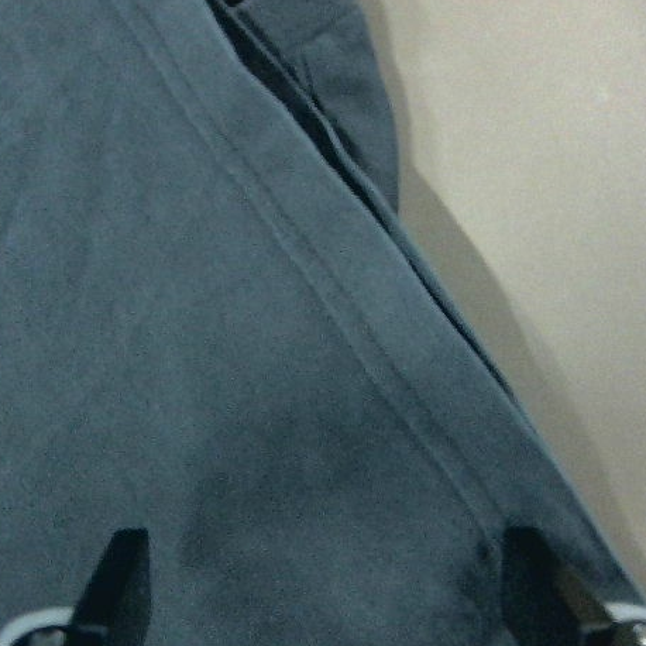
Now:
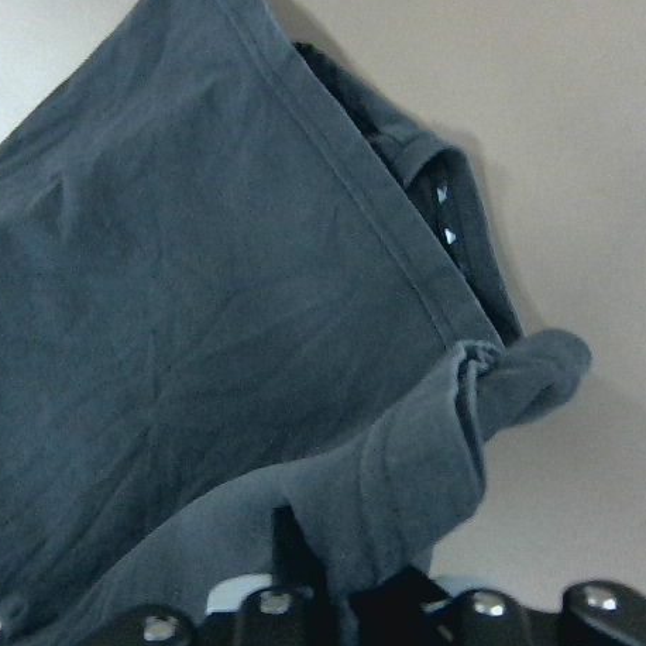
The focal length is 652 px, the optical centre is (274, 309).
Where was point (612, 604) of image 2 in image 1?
on the gripper
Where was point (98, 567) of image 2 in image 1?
out of view
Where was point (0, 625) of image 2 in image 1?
out of view
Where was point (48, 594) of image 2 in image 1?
out of view
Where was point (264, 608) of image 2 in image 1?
on the gripper
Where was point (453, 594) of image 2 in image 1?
on the gripper
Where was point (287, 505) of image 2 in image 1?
on the gripper
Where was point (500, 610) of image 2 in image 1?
on the gripper
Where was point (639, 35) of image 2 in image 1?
out of view
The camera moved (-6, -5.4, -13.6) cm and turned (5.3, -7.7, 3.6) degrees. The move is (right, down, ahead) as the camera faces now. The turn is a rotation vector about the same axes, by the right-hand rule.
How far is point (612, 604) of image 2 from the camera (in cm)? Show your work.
In image 1: it moves with the camera, so can't triangulate
Depth ≈ 10.2 cm
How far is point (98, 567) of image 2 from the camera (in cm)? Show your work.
In image 1: out of view, so can't triangulate
Depth ≈ 35.4 cm
